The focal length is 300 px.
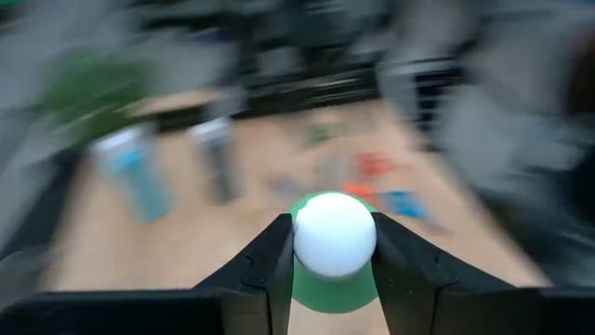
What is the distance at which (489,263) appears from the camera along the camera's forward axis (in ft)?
1.53

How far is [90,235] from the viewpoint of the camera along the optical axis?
513 mm

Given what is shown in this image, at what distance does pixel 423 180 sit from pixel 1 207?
6.952ft

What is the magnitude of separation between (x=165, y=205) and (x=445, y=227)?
1.628ft

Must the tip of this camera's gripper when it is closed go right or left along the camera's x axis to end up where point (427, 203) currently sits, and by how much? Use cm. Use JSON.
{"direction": "right", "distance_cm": 22.7}

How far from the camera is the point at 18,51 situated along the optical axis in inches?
115.40

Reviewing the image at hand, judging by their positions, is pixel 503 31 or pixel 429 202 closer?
pixel 429 202

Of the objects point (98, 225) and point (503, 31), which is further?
point (503, 31)

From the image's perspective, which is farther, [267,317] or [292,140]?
[292,140]

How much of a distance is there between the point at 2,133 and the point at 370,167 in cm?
265.7

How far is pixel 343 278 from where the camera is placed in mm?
90

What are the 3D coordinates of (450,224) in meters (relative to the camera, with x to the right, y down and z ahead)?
(0.263, 0.095, 0.523)

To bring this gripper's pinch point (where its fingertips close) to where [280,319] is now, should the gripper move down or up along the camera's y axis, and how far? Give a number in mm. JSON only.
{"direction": "down", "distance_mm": 18}

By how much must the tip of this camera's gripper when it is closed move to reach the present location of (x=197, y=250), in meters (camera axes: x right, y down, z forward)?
(-0.178, 0.113, 0.383)

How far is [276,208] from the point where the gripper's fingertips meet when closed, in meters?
0.45

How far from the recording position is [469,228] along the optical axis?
0.52 meters

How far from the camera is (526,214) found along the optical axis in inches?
23.57

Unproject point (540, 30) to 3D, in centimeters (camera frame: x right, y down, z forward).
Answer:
(162.0, -94.3, 200.5)

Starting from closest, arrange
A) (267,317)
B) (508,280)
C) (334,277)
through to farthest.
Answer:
1. (267,317)
2. (334,277)
3. (508,280)

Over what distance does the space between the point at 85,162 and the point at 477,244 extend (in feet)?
2.55

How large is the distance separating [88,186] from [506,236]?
30.69 inches

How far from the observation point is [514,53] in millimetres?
2069

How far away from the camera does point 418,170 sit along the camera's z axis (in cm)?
62.4

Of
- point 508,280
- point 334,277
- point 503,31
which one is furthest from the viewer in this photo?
point 503,31

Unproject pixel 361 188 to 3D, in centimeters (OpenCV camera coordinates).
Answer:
(12.0, 3.5, 58.9)

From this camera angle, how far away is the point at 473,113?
6.326 ft

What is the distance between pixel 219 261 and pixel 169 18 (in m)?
0.87
